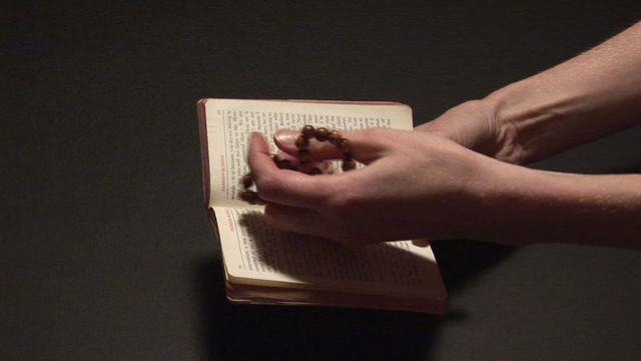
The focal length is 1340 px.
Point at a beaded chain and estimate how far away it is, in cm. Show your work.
Location: (303, 159)
Endpoints: (238, 195), (345, 138)
Span in pixels = sqrt((345 - 238)**2 + (195 - 138)**2) = 121 px
Real span ~ 7.6 cm
Depth = focal length * real span / span in pixels = 1340 * 7.6 / 121 = 84.2 cm
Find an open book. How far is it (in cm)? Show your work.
Location: (298, 254)
Endpoints: (198, 103), (429, 312)
Span in pixels = sqrt((429 - 198)**2 + (312 - 103)**2) = 312 px
Real span ~ 20.2 cm
Depth = focal length * real span / span in pixels = 1340 * 20.2 / 312 = 86.8 cm
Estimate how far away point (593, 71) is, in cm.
99.9
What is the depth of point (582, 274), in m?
0.968
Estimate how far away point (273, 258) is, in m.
0.854
